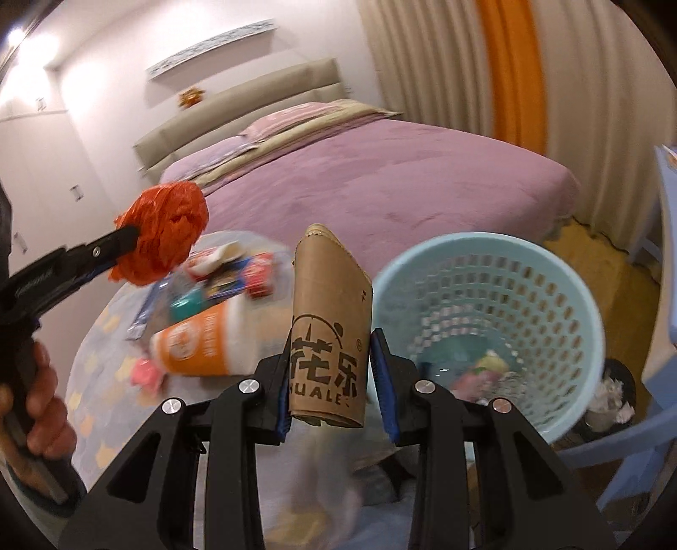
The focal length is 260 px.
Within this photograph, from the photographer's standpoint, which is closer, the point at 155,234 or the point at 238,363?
the point at 155,234

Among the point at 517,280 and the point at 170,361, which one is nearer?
the point at 170,361

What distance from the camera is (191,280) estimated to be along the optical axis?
0.326 m

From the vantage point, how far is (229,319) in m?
0.233

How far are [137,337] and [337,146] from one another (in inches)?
54.75

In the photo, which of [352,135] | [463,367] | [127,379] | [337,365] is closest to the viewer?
[337,365]

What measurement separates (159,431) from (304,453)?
0.512ft

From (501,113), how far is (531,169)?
969mm

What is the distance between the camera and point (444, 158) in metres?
0.906

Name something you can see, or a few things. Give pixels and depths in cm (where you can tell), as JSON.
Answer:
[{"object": "blue basket", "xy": [563, 296]}, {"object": "brown paper cup", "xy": [330, 334], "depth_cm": 9.4}]

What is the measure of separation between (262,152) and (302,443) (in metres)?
1.655

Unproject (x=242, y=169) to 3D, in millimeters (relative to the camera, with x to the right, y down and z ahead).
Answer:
(-603, -659, 1462)

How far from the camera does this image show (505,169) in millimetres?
759

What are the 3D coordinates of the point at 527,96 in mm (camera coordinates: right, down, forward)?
(1168, -1105, 989)

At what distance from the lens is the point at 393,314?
0.309 m

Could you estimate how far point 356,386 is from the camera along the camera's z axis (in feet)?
0.308

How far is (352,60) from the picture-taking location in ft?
6.451

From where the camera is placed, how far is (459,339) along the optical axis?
0.411 metres
